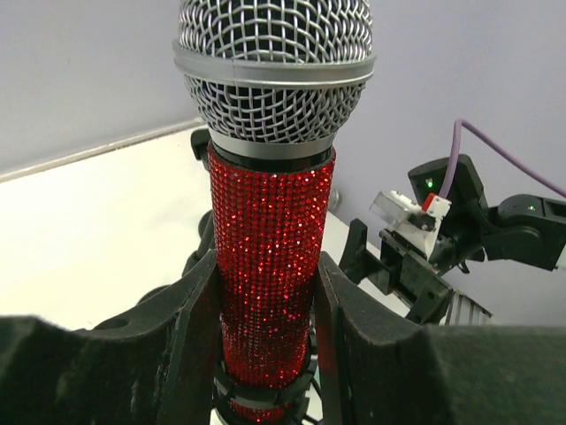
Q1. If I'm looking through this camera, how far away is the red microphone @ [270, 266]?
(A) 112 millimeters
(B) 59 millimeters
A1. A

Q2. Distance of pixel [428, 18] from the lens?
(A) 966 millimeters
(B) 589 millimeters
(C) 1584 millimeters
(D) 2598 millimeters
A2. B

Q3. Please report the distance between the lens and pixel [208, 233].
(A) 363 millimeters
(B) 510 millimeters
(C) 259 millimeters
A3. A

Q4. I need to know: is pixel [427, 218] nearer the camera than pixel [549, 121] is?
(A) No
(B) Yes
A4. B

